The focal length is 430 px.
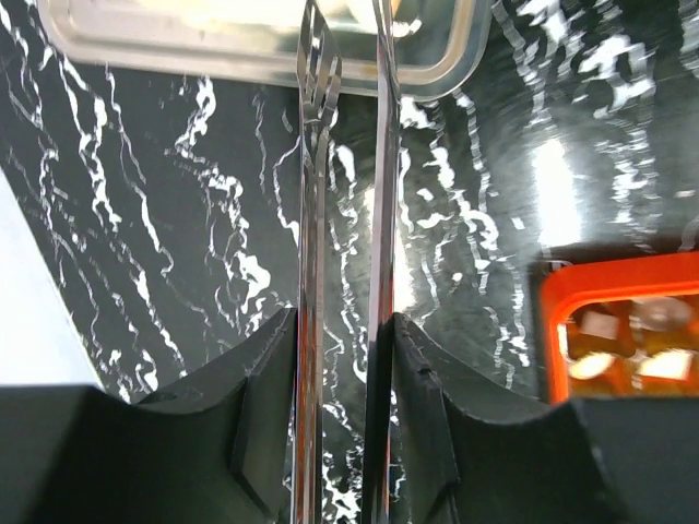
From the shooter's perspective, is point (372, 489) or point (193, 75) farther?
point (193, 75)

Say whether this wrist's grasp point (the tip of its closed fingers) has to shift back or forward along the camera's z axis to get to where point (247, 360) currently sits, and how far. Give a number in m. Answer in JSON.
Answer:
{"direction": "back", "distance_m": 0.054}

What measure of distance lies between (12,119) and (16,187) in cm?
6.6

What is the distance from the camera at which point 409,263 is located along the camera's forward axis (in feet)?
1.100

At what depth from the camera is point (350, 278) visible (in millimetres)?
353

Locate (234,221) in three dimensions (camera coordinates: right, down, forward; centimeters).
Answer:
(-10.0, -3.9, 36.5)

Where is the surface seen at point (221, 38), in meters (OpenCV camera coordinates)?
(-0.098, -0.171, 0.317)

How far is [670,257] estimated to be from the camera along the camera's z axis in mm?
281

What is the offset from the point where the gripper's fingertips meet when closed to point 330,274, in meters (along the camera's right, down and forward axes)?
(-0.015, -0.012, 0.207)

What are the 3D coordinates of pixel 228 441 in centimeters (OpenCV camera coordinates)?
(-1.7, 2.5, 6.0)

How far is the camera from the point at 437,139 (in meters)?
0.301

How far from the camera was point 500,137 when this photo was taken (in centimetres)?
29.0

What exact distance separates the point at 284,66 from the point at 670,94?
0.823 ft

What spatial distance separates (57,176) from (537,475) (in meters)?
0.478

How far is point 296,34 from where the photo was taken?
0.302 m

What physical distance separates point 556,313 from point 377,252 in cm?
17.4

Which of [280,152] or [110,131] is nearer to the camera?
[280,152]

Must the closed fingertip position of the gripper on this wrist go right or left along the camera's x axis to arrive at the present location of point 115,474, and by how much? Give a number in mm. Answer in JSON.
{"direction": "left", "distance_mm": 19}

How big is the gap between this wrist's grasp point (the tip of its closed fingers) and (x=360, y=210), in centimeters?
19.3

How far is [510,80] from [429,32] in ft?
0.203

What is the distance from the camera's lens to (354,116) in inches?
12.24

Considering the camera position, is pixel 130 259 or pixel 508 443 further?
pixel 130 259

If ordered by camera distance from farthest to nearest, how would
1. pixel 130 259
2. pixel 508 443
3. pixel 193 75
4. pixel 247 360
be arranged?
pixel 130 259
pixel 193 75
pixel 247 360
pixel 508 443

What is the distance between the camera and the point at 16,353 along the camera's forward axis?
456 millimetres

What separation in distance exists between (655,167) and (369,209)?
0.192 meters

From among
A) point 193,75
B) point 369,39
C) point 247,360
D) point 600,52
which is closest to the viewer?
point 247,360

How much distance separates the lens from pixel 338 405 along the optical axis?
0.398 meters
